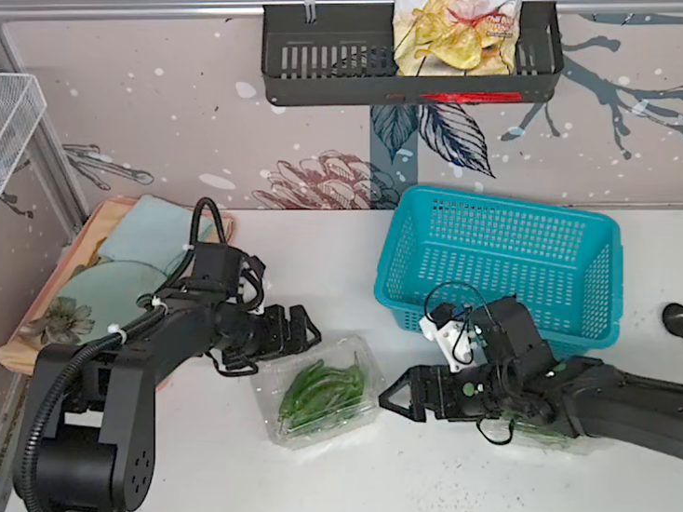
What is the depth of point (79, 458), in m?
0.52
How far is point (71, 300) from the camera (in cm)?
109.0
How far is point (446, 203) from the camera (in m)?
1.11
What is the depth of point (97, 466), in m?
0.52
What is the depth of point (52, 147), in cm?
113.6
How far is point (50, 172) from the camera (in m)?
1.15
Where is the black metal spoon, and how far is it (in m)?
(675, 316), 1.054 m
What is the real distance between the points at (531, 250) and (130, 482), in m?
0.79
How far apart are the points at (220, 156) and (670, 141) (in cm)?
77.8
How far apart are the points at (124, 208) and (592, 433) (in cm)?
89.6
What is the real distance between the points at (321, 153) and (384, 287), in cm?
30.7
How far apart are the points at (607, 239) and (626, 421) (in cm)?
51.4
